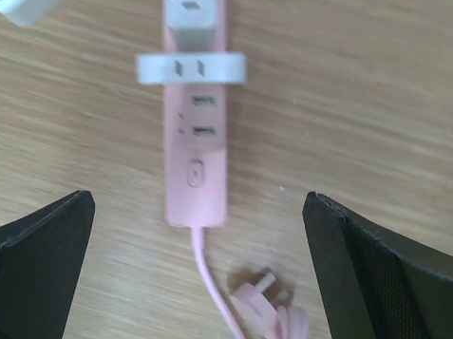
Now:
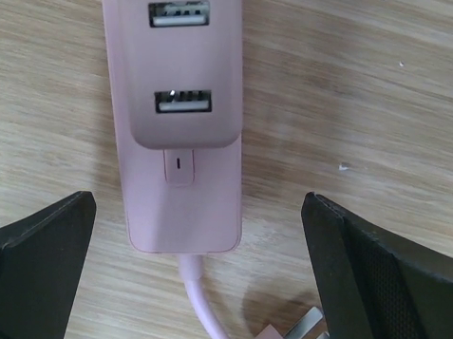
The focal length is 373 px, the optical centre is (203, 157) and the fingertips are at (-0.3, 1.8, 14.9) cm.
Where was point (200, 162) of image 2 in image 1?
[205, 173]
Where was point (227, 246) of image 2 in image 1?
[220, 222]
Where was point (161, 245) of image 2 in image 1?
[183, 220]
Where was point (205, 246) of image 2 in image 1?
[207, 222]
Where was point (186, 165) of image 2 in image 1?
[198, 173]
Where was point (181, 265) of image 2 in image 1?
[193, 239]
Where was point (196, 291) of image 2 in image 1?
[201, 259]
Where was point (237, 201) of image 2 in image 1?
[225, 195]
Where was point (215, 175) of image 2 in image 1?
[212, 180]
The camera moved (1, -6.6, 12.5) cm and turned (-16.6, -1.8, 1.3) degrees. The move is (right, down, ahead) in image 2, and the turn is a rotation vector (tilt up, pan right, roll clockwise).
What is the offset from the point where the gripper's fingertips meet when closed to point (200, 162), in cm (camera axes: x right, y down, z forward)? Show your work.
Match in image 1: (205, 173)
Lens distortion: small
Corrected for the turn = (205, 173) rotated by (16.6, 1.8, -1.3) degrees = (216, 63)
Shift in y = 63 − 162 = -99 px
Pixels from centre = 63 − 157 = -94 px
Depth = (focal length × move down − pixels from centre × move ahead) ÷ shift = (373 × (-6.6) − (-94) × 12.5) ÷ (-99) = (-2461.8 − (-1175)) ÷ (-99) = -1286.8 ÷ (-99) = 13.0 cm
Right of the camera = (x − centre x) × depth ÷ focal length = (200 − 203) × 13.0 ÷ 373 = -0.1 cm
Down from the camera = (y − centre y) × depth ÷ focal length = (162 − 157) × 13.0 ÷ 373 = 0.2 cm
From the fingertips = (right, down, depth) − fingertips = (-0.1, 0.2, 13.0) − (-0.3, 1.8, 14.9) = (0.2, -1.6, -1.9) cm
Between the fingers? no
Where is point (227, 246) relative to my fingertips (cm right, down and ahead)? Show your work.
Match in image 1: (220, 222)
Lens distortion: small
Corrected for the turn = (220, 222) rotated by (16.6, 1.8, -1.3) degrees = (232, 113)
Shift in y = 113 − 246 = -133 px
Pixels from centre = 113 − 157 = -44 px
Depth = (focal length × move down − pixels from centre × move ahead) ÷ shift = (373 × (-6.6) − (-44) × 12.5) ÷ (-133) = (-2461.8 − (-550)) ÷ (-133) = -1911.8 ÷ (-133) = 14.4 cm
Right of the camera = (x − centre x) × depth ÷ focal length = (227 − 203) × 14.4 ÷ 373 = 0.9 cm
Down from the camera = (y − centre y) × depth ÷ focal length = (246 − 157) × 14.4 ÷ 373 = 3.4 cm
From the fingertips = (right, down, depth) − fingertips = (0.9, 3.4, 14.4) − (-0.3, 1.8, 14.9) = (1.2, 1.6, -0.5) cm
Between the fingers? yes
